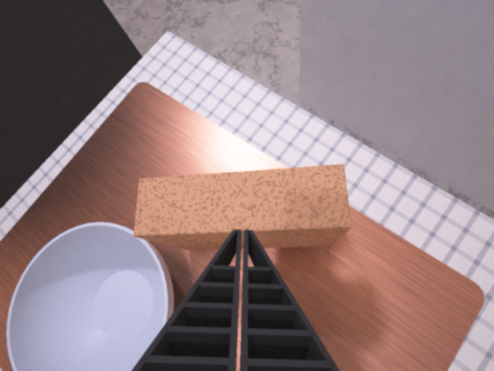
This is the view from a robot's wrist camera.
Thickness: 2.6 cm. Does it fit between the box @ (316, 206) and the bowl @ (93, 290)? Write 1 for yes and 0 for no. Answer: 0
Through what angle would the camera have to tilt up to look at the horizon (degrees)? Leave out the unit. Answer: 70
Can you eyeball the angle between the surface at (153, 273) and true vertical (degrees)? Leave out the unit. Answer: 51
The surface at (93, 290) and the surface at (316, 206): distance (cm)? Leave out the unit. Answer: 27.8
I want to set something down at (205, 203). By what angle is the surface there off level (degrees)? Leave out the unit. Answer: 0
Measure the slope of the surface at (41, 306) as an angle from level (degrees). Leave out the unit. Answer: 63
